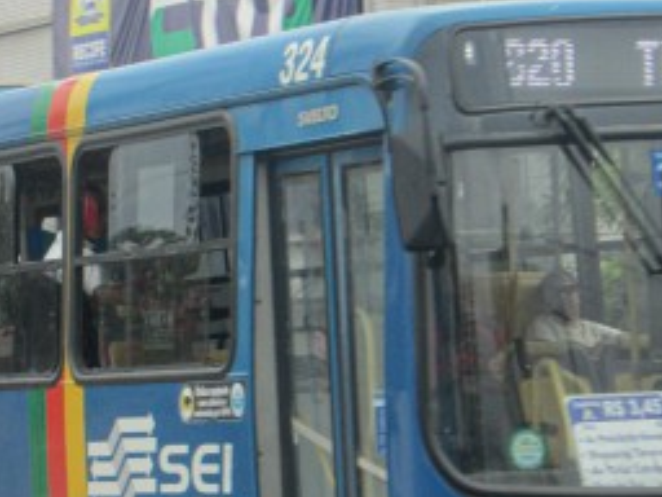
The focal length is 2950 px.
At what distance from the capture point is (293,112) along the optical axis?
1105 cm

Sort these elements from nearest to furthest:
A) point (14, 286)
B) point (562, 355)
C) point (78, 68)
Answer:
point (562, 355) < point (14, 286) < point (78, 68)

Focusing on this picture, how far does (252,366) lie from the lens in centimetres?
1114

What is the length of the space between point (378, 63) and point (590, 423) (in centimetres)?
150

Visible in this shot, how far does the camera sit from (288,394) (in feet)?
36.2

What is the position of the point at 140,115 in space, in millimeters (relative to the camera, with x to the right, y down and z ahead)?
(-774, -542, 12034)

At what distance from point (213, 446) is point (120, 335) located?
90 centimetres

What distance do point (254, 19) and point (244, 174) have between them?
88.1 feet

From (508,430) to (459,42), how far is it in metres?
1.39

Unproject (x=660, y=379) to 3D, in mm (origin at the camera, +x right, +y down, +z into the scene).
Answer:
(1130, 448, 10161)

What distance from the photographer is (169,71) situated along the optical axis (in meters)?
11.9

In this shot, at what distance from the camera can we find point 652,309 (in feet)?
33.5

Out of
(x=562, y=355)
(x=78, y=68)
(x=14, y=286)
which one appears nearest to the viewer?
(x=562, y=355)

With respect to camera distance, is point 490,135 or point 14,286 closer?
point 490,135

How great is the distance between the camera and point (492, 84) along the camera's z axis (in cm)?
1039

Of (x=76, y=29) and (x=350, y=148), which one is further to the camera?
(x=76, y=29)

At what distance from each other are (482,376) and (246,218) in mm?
1463

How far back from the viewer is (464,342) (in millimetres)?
10181

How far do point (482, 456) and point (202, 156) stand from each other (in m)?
2.10

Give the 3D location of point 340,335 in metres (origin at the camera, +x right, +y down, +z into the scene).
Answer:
(0.03, 0.32, 10.78)

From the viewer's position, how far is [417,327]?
10.2m

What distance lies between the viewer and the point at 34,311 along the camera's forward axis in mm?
12689
